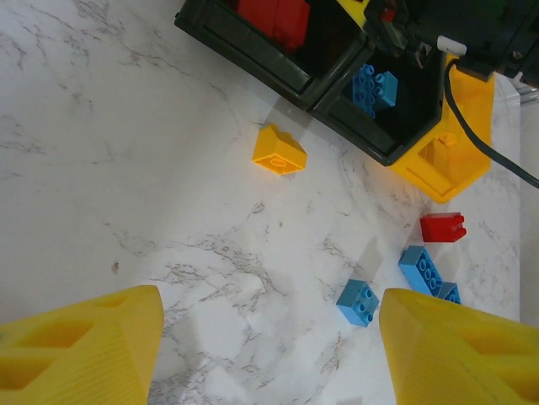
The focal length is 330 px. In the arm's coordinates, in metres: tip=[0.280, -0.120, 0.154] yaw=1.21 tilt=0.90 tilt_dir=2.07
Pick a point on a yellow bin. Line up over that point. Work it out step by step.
Yellow bin: at (450, 164)
Going straight down, the gripper lands at: (127, 268)
Error right in the image: about 0.355 m
Error up in the image: about 0.113 m
Image right, in the arm's axes = (cos(yaw), sin(yaw)) = (cos(1.21), sin(1.21)) = (0.353, 0.936)
Image up, in the arm's axes = (-sin(yaw), cos(yaw)) = (-0.936, 0.353)
Move = error right * image right + error up * image up = 0.355 * (0.353, 0.936) + 0.113 * (-0.936, 0.353) = (0.020, 0.372) m
Target = tip + move = (0.280, -0.120) + (0.020, 0.372) = (0.300, 0.252) m
Length of the move = sqrt(0.020^2 + 0.372^2) = 0.373 m
Lined up before moving (within 0.02 m)? 0.373 >= 0.02, so no
